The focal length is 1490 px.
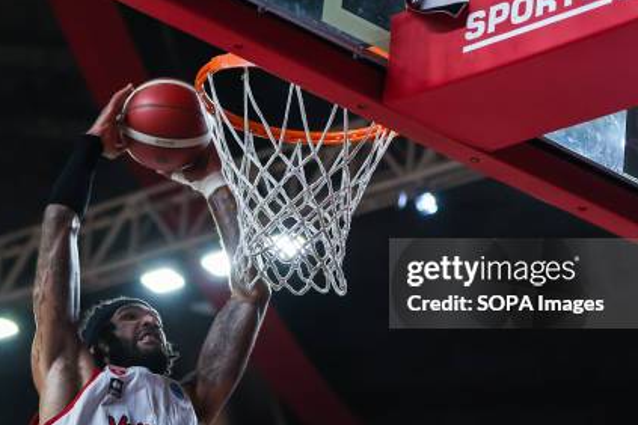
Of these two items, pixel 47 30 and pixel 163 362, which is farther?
pixel 47 30

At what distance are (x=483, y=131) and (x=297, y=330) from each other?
618 cm

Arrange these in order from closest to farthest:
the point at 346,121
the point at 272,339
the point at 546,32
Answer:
the point at 546,32 → the point at 346,121 → the point at 272,339

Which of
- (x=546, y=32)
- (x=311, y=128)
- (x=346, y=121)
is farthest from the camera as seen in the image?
(x=311, y=128)

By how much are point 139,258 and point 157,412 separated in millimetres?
4791

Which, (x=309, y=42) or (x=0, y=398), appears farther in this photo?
(x=0, y=398)

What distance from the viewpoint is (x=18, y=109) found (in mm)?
9760

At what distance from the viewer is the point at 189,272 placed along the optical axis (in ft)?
26.9

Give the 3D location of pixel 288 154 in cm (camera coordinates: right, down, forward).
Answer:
(-8, -15, 384)

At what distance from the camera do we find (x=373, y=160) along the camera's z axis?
366 cm

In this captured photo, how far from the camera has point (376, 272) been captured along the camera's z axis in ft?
29.5

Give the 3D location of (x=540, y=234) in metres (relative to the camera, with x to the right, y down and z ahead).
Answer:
(1.30, 0.13, 8.79)

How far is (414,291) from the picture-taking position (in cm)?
893

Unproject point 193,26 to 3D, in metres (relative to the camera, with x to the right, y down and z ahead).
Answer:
(-0.22, -0.33, 2.60)

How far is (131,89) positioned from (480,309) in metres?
5.46

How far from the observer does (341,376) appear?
9142 millimetres

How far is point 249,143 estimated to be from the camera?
3434 millimetres

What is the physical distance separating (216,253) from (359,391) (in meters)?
1.57

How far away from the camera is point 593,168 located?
10.5 feet

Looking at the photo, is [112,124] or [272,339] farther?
[272,339]

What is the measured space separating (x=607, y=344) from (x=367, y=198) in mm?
1863

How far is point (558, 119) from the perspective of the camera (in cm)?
292

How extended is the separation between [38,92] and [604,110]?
7215 millimetres
